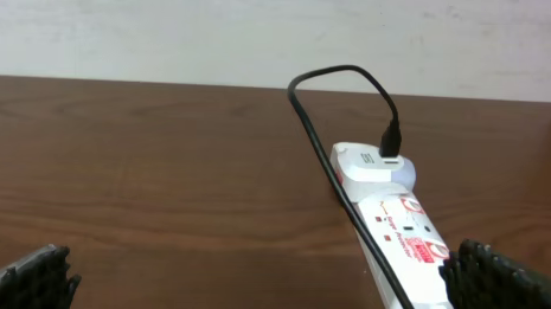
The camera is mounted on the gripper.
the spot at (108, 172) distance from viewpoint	16 inches
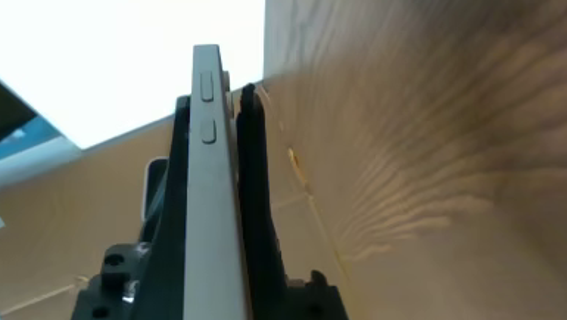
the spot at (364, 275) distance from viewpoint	26 inches
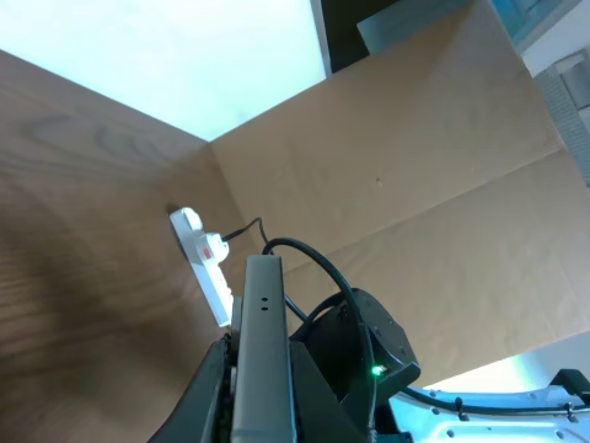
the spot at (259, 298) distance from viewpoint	4 inches
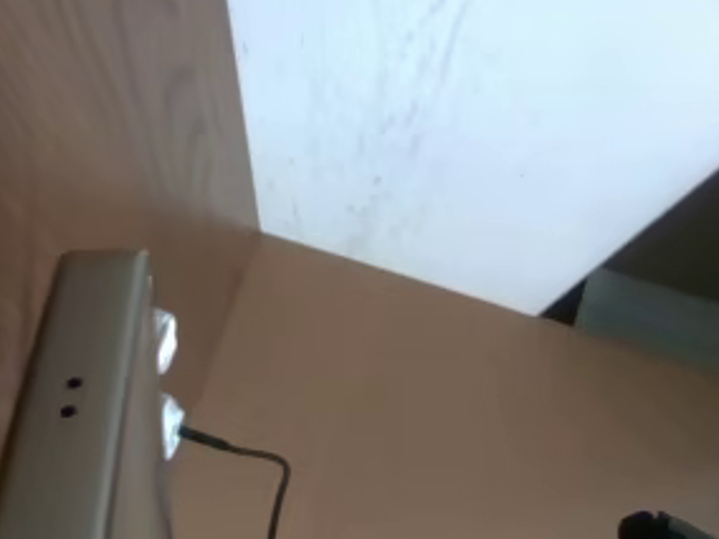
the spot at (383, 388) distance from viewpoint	39 inches
